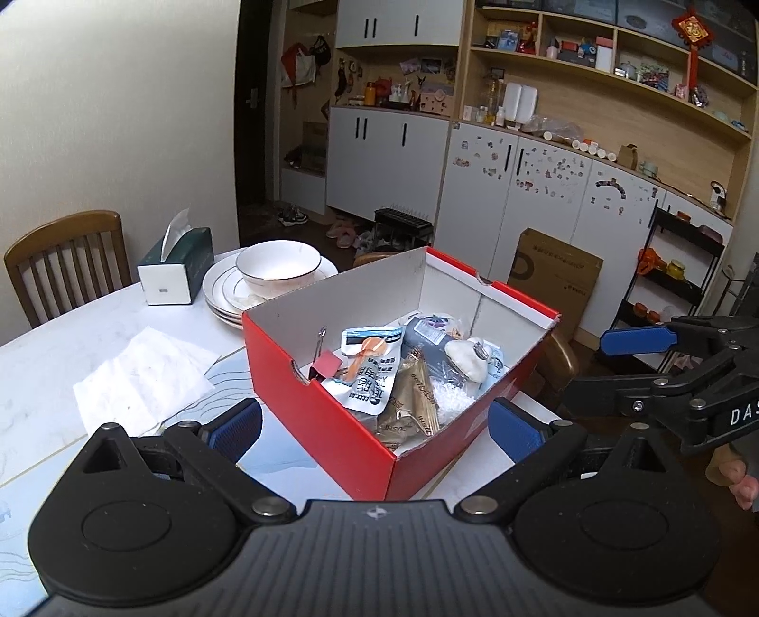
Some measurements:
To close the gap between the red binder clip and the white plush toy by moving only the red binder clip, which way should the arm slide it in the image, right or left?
right
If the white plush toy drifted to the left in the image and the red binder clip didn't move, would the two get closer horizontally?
yes
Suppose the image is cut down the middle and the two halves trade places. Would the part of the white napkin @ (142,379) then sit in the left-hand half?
no
